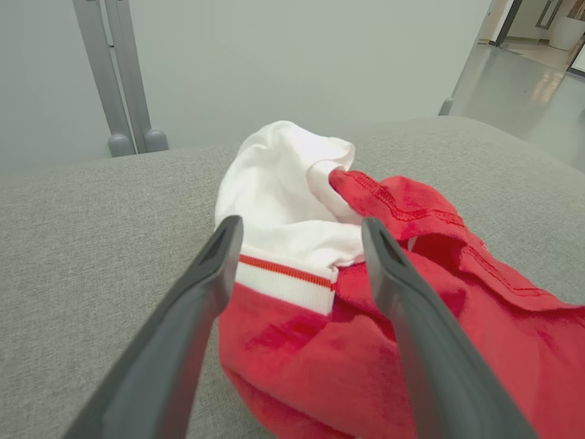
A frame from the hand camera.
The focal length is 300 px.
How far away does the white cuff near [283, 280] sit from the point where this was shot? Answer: 12.2 centimeters
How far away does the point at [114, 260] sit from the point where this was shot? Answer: 20.0 centimeters
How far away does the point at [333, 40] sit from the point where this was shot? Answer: 66.4 centimeters
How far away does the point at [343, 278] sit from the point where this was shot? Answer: 13.3 centimeters
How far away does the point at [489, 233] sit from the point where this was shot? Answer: 27.1 centimeters
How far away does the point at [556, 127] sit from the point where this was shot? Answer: 177.1 centimeters
